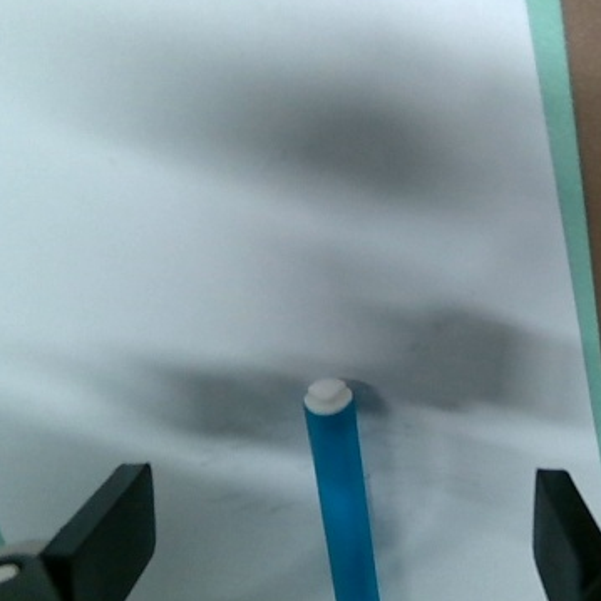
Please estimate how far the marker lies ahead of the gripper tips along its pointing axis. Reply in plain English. The marker is 4.3 cm ahead.
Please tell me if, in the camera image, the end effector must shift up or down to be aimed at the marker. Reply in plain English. Should be down.
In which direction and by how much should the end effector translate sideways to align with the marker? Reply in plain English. 0.5 cm left, approximately.
